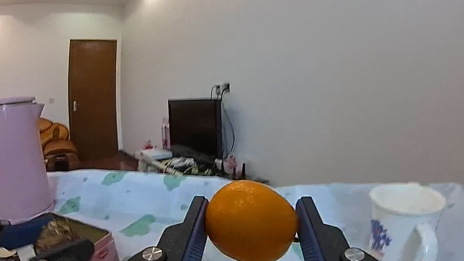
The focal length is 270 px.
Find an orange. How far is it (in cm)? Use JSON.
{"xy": [251, 222], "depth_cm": 9.8}
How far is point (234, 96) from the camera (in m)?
1.893
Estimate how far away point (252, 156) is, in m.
1.794
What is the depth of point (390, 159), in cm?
112.7
